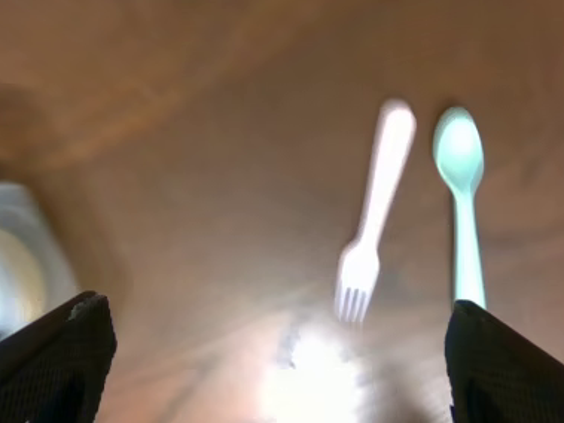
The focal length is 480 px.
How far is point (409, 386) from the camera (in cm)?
36.3
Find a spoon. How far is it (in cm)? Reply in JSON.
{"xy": [457, 143], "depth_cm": 34.5}
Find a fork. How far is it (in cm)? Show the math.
Location: (357, 274)
Endpoints: (345, 321), (401, 102)
Span in the image = √((401 - 345)² + (321 - 102)²) = 226 px
Physical span ≈ 16.9 cm
Depth = focal length · physical span / span in the image = 480 · 16.9 / 226 = 35.9 cm
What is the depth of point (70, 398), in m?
0.082
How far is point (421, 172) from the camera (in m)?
0.352
